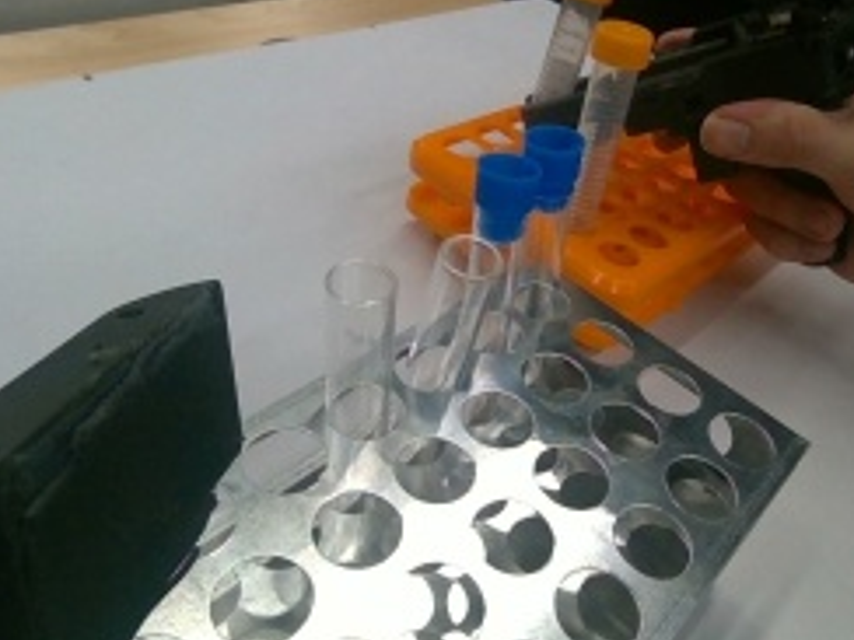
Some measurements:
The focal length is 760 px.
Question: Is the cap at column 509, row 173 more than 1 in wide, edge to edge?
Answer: No

